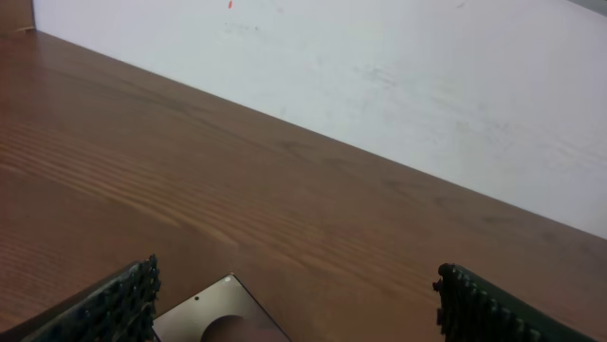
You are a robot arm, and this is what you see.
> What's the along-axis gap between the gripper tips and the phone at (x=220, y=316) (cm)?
9.4 cm.
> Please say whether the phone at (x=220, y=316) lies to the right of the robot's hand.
No.
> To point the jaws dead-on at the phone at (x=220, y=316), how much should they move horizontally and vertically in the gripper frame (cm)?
Left by 6.6 cm, down by 13.5 cm.
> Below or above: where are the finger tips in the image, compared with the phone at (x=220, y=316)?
Above.
